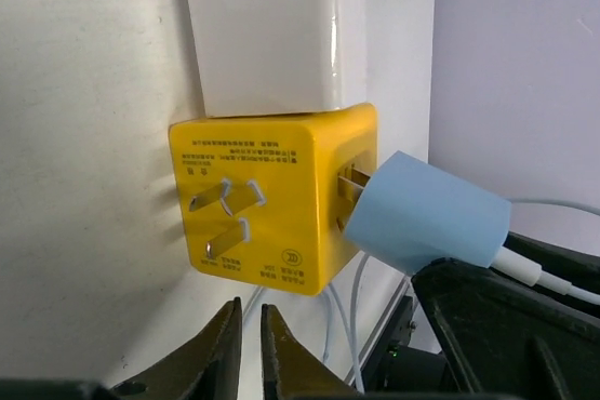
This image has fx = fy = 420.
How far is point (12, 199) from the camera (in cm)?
11.2
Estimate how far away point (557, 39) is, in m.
0.463
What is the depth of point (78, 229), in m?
0.130
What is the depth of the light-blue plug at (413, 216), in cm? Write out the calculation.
Physical span ≈ 4.1 cm
Endpoints: (362, 193), (496, 254)
Span in pixels = √((496 - 362)² + (254 - 193)²) = 147 px
Distance = focal length × physical span / span in pixels = 420 × 4.1 / 147 = 11.7 cm
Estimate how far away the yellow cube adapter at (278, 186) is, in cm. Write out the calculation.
Physical span ≈ 5.9 cm
Endpoints: (272, 117), (288, 290)
Span in pixels = √((288 - 272)² + (290 - 117)²) = 174 px
Distance = focal length × physical span / span in pixels = 420 × 5.9 / 174 = 14.2 cm
